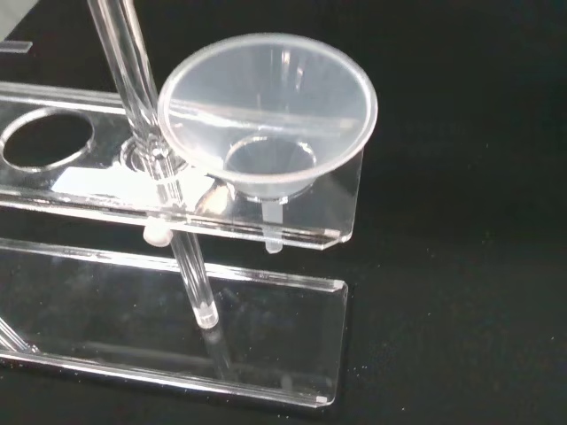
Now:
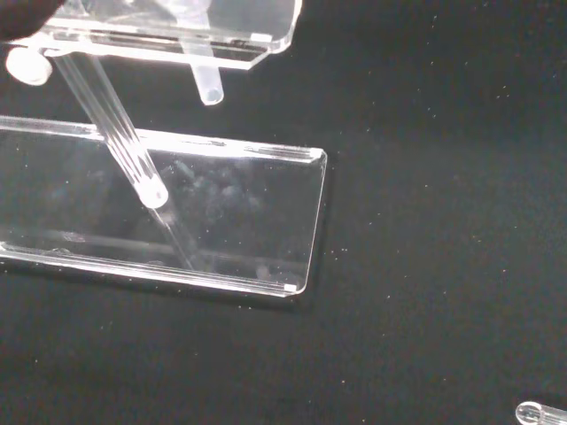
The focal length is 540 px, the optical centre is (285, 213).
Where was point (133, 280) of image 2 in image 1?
[188, 391]
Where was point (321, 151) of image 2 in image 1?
[342, 283]
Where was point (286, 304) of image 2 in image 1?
[318, 413]
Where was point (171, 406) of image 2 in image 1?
out of view
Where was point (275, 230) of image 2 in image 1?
[307, 349]
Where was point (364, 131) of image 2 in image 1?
[377, 266]
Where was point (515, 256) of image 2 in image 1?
[504, 375]
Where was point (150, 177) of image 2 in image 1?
[208, 304]
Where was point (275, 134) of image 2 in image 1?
[304, 267]
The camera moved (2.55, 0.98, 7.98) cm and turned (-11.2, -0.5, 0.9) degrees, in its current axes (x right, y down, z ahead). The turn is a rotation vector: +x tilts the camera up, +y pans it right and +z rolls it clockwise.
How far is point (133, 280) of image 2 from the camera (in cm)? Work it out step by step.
Match in image 1: (188, 391)
Lens distortion: small
With the camera's turn undone = (188, 391) rotated by (11.2, 0.5, -0.9) degrees = (199, 281)
Disparity in x = 199 - 133 = 66 px
Pixels from centre = 199 - 285 = -86 px
Depth = (focal length * move right - pixels from centre * move ahead) / disparity = (540 * 2.55 - (-86) * 7.98) / 66 = (1377 - (-686.28)) / 66 = 2063.28 / 66 = 31.3 cm
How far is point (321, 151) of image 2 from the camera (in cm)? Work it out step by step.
Match in image 1: (342, 283)
Lens distortion: small
With the camera's turn undone = (342, 283) rotated by (11.2, 0.5, -0.9) degrees = (347, 176)
Disparity in x = 347 - 321 = 26 px
Pixels from centre = 347 - 285 = 62 px
Depth = (focal length * move right - pixels from centre * move ahead) / disparity = (540 * 2.55 - 62 * 7.98) / 26 = (1377 - 494.76) / 26 = 882.24 / 26 = 33.9 cm
